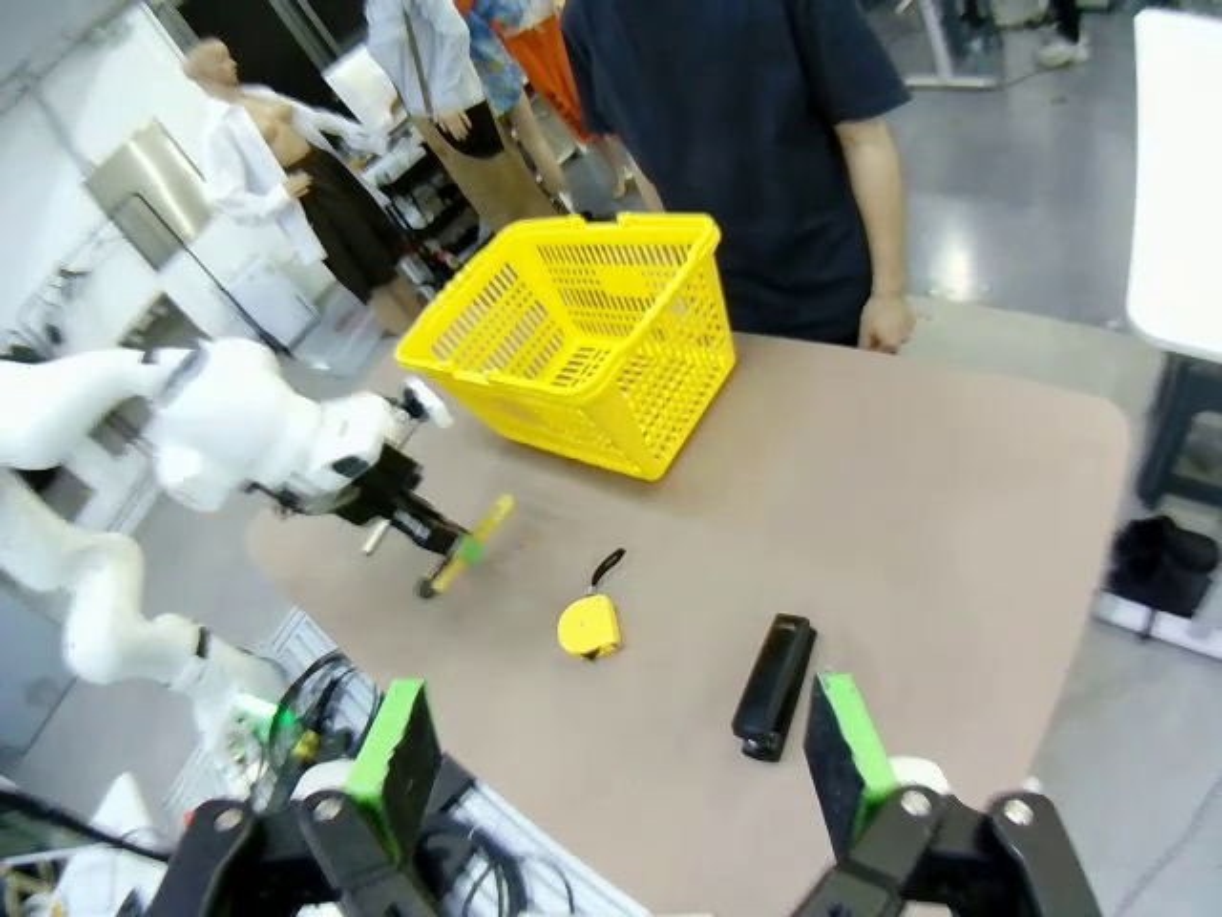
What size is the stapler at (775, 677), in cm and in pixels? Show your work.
Actual span ≈ 12.2 cm
Edge pixels: (750, 758), (795, 615)
Apparent span = √((795 − 750)² + (758 − 615)²) = 150 px
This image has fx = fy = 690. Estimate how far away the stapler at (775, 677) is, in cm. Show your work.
Depth = focal length × actual span / apparent span = 690 × 12.2 / 150 = 56.1 cm
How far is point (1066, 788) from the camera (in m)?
1.060
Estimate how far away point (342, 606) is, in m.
0.877
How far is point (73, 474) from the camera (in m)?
3.169
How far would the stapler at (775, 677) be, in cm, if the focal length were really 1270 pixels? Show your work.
Depth = focal length × actual span / apparent span = 1270 × 12.2 / 150 = 103.3 cm
